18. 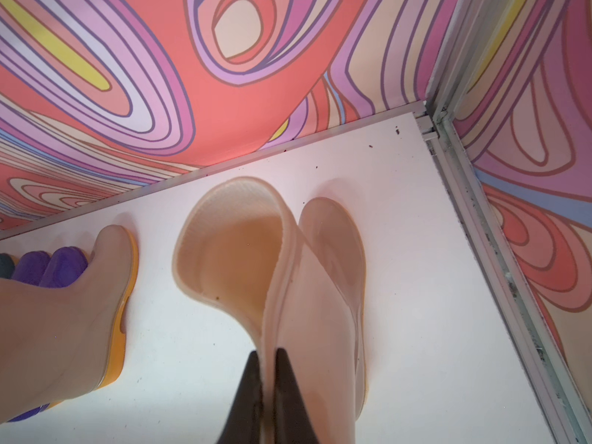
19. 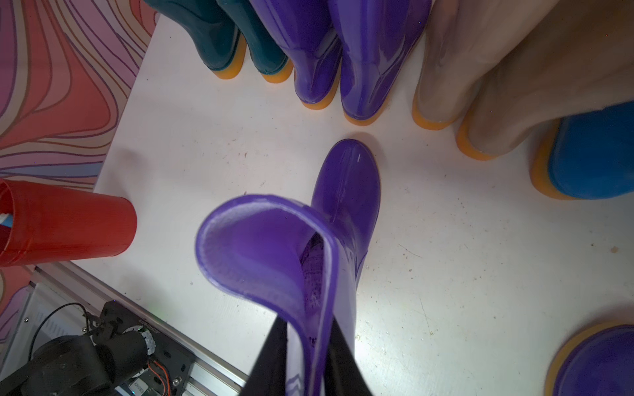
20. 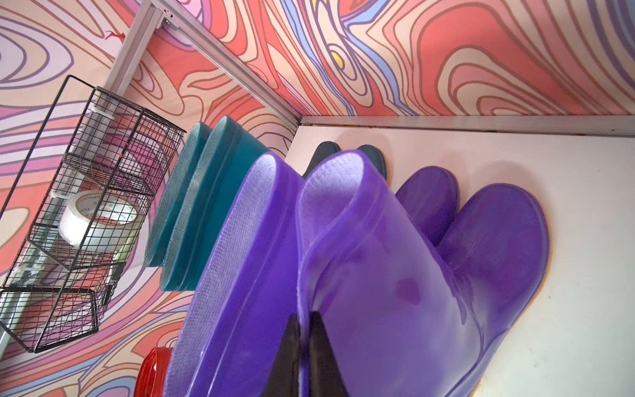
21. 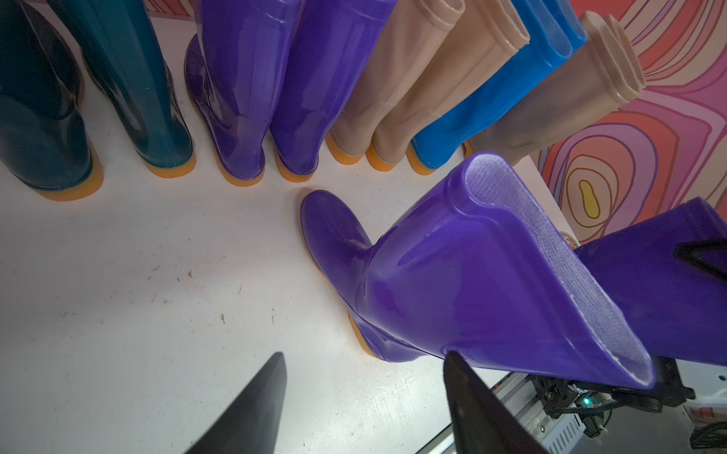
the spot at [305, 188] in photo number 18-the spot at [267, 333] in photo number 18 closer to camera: spot at [267, 333] in photo number 18
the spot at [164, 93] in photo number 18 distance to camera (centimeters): 33
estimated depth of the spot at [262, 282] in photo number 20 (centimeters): 14
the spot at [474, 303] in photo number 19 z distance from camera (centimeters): 28
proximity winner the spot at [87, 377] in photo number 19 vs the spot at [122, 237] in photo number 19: spot at [87, 377] in photo number 19
